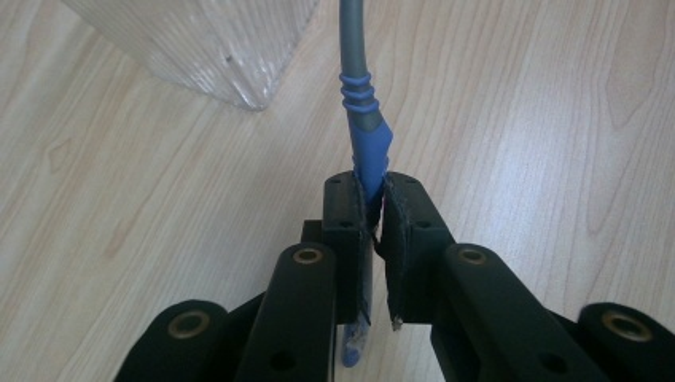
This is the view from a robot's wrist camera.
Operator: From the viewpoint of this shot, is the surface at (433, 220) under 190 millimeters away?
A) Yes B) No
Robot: A
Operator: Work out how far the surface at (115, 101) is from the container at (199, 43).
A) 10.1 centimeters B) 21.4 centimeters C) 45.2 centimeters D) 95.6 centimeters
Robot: A
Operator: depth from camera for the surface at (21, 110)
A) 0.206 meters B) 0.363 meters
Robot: A
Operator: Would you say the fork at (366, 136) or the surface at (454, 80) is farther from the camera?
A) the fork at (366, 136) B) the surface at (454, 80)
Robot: B
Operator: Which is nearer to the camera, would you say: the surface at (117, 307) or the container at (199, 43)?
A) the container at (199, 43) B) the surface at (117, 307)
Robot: A
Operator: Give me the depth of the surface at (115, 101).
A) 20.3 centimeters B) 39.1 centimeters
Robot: A
